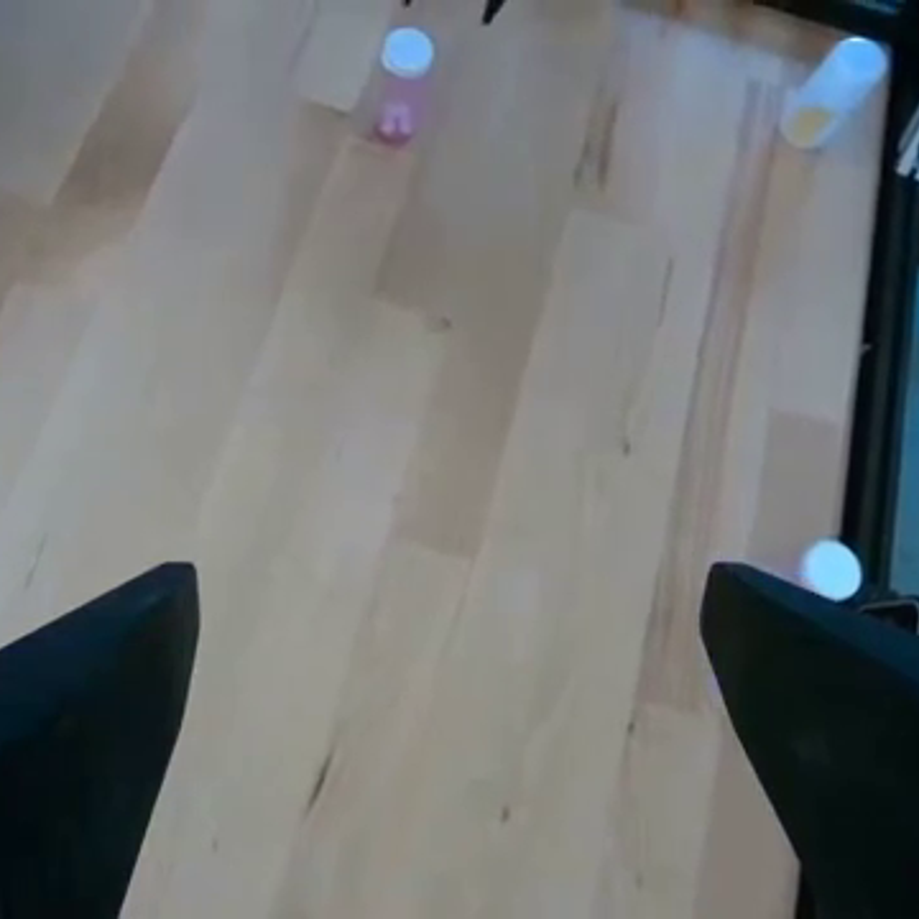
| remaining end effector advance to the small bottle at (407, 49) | 15.6 inches |
